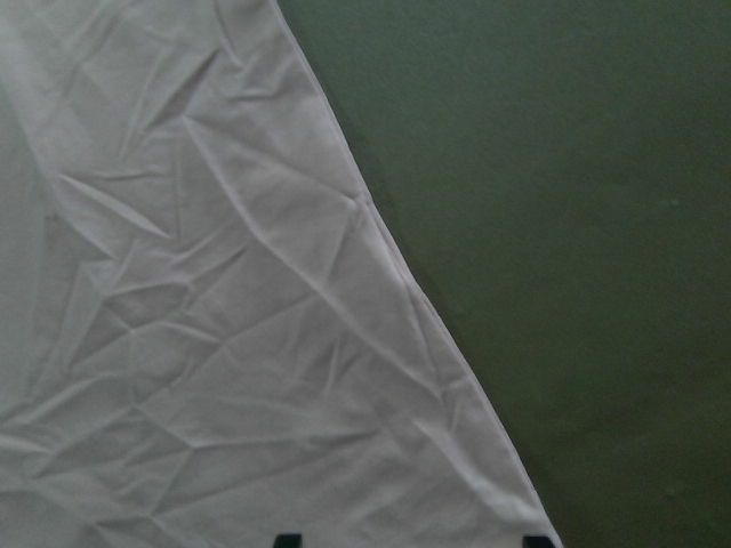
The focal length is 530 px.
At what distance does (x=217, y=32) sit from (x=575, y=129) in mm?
134

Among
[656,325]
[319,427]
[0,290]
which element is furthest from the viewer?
[0,290]

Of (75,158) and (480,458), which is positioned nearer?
(480,458)

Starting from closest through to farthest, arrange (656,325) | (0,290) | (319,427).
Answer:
(656,325)
(319,427)
(0,290)

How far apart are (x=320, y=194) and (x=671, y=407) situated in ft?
0.443

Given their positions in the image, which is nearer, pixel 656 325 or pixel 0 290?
pixel 656 325

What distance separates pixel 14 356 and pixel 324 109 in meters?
0.160

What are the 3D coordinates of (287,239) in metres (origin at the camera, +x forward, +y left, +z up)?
(0.191, 0.029, 0.012)

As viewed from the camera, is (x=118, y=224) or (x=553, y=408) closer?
(x=553, y=408)

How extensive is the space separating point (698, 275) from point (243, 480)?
0.170 meters

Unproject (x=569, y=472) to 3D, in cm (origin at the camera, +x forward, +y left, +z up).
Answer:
(17.3, -6.6, -6.5)

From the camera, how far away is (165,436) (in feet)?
0.657

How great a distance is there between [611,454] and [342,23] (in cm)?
17.4

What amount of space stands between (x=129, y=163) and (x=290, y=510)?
0.472 ft

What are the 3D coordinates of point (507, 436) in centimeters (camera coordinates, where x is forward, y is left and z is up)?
(17.7, -4.7, -5.5)

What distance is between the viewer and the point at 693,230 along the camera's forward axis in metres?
0.167

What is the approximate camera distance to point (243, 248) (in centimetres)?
19.4

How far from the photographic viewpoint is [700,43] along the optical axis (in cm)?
16.7

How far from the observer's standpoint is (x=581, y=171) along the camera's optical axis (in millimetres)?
173

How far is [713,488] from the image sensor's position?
164 millimetres

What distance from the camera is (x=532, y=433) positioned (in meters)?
0.175

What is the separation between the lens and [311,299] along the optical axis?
0.189 meters

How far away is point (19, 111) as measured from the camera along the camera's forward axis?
0.699 feet
